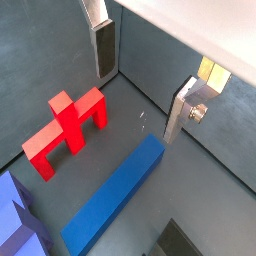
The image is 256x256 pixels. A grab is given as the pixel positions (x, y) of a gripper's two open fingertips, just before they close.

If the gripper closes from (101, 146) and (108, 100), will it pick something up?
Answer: No

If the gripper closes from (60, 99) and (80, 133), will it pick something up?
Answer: Yes

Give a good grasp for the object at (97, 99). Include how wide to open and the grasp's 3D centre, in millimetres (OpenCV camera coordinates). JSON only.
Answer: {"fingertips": [[42, 122], [88, 120]], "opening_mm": 82, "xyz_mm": [-106, -10, 277]}

